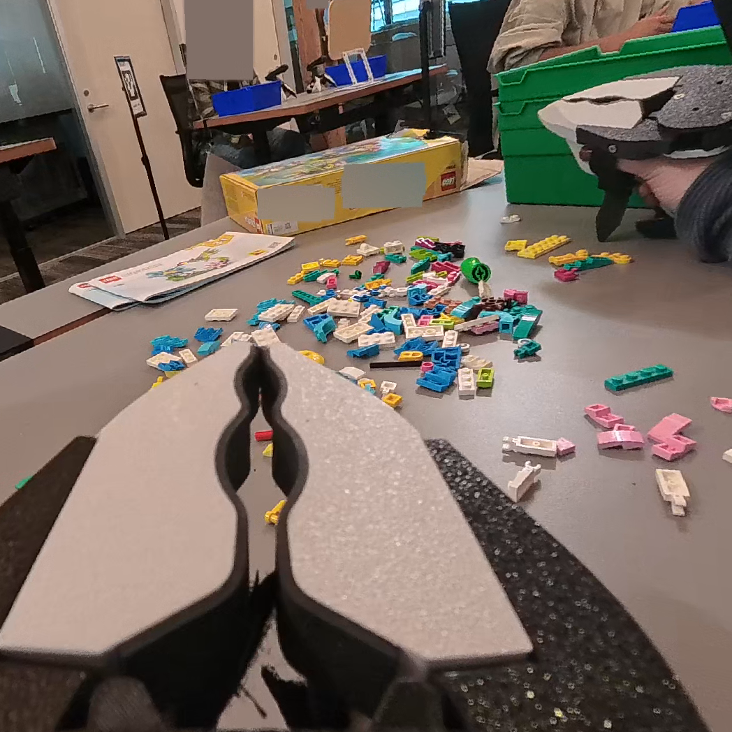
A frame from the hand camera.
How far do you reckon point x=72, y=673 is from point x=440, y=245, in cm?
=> ~51.7 centimeters
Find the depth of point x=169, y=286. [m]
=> ~0.543 meters
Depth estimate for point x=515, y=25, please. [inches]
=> ~82.5 inches
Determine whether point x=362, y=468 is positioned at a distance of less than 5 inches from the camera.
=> Yes
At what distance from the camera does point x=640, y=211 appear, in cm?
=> ~58.0 centimeters
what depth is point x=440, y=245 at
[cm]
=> ~54.3 centimeters
